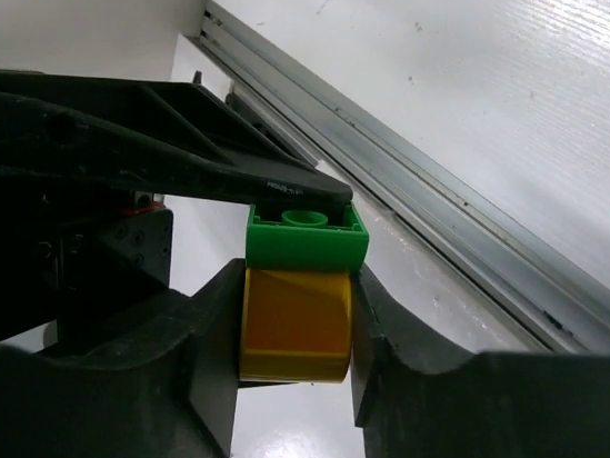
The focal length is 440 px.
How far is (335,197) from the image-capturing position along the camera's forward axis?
0.444ft

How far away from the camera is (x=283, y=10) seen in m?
0.48

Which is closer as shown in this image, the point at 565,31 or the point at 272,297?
the point at 272,297

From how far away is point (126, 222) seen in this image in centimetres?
16.9

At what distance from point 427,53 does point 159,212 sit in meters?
0.26

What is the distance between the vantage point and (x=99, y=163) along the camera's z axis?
112 millimetres

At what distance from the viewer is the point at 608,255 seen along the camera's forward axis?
0.26 m

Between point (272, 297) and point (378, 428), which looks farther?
point (272, 297)

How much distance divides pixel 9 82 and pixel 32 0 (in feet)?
1.90

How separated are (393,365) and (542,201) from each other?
0.867 ft

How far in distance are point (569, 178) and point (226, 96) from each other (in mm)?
441

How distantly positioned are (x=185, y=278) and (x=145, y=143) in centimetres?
69.3

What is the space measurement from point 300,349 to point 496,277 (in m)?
0.24

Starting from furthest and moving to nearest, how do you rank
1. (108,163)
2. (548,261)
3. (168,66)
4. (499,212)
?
(168,66)
(499,212)
(548,261)
(108,163)

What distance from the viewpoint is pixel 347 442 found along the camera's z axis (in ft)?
1.53

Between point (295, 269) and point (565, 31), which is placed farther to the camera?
point (565, 31)

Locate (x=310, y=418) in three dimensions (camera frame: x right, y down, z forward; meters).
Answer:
(0.007, 0.221, 0.516)

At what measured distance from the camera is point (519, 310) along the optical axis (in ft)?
1.01

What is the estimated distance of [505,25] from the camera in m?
0.29

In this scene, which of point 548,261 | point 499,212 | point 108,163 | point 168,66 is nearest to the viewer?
point 108,163

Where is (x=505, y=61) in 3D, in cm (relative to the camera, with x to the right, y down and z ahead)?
(13.8, -11.5, 29.1)

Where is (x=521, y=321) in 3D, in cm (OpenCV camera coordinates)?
(15.5, 6.6, 31.0)

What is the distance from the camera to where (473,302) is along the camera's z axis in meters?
0.33
